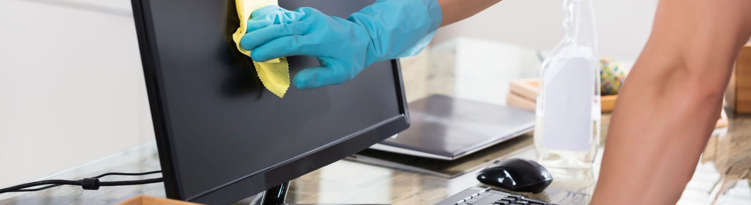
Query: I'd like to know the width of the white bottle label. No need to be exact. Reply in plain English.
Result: The width across the white bottle label works out to 7 centimetres.
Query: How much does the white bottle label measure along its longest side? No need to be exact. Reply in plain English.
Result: The length of the white bottle label is about 14 centimetres.
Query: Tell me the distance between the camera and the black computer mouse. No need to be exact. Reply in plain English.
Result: From the lens, the black computer mouse is about 148 centimetres away.
